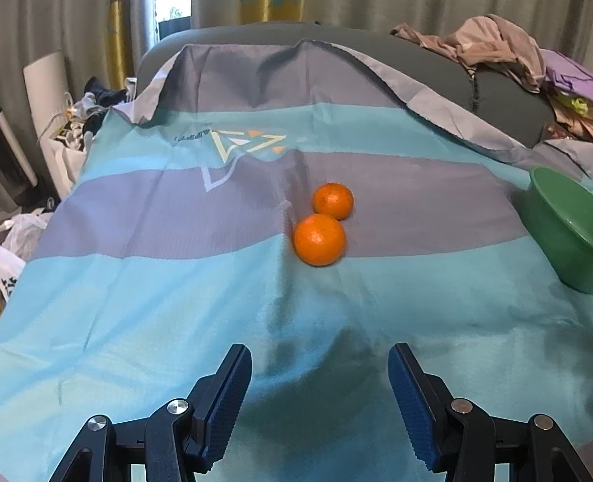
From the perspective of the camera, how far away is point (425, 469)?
0.125 meters

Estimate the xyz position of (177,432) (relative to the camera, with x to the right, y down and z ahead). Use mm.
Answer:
(-33, 49, 62)

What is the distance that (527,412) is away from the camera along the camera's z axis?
0.140 meters

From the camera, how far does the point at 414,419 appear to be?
0.074 m

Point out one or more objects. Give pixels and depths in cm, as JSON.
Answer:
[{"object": "grey sofa", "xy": [506, 103], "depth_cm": 53.1}, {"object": "cloth", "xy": [181, 304], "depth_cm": 22.2}, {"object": "green bowl", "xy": [573, 232], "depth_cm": 21.0}]

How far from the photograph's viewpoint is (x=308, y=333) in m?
0.183

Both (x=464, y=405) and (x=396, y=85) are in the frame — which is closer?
(x=464, y=405)

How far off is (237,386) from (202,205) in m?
0.263

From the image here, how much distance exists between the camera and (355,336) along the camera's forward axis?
0.175 m

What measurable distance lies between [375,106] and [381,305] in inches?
18.20

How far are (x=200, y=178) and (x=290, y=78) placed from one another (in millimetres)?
310

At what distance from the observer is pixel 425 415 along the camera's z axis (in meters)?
0.066

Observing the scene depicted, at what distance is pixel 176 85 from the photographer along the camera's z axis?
50.8 centimetres

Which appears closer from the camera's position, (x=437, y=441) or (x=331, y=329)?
(x=437, y=441)

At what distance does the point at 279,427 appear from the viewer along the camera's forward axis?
0.474 feet

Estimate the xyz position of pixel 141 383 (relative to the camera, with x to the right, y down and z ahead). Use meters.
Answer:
(-0.112, 0.095, 0.169)

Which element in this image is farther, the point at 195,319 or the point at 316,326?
the point at 195,319

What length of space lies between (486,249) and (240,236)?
0.850 ft
